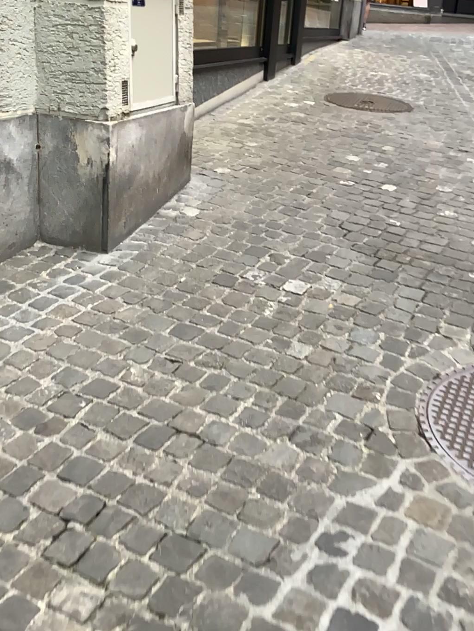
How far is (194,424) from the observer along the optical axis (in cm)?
212

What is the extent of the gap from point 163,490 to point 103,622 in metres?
0.40

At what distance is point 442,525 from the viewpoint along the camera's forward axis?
1794 millimetres

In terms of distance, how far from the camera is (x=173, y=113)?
339 centimetres

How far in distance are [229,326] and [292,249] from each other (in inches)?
28.0

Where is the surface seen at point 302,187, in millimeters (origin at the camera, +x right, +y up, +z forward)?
(352, 688, 3910)

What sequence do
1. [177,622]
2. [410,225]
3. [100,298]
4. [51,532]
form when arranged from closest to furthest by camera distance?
[177,622] → [51,532] → [100,298] → [410,225]

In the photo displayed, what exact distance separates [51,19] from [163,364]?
4.63 feet

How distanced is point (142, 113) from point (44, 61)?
446mm

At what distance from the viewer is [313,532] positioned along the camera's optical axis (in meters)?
1.77

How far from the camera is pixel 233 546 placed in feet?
5.68

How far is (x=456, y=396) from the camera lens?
7.52 feet

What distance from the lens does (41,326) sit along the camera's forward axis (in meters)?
2.55

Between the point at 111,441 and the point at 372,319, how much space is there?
3.57 feet

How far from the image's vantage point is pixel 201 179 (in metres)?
3.92

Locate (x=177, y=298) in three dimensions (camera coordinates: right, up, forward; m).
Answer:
(-0.22, 0.06, 2.77)

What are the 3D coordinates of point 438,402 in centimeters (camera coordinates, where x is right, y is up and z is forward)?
(62, -27, 225)

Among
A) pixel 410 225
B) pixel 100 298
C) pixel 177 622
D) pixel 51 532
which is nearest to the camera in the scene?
pixel 177 622

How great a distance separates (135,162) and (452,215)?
5.34 ft

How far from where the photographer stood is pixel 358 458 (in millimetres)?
2010

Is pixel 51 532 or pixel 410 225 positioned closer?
pixel 51 532

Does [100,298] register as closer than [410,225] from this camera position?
Yes
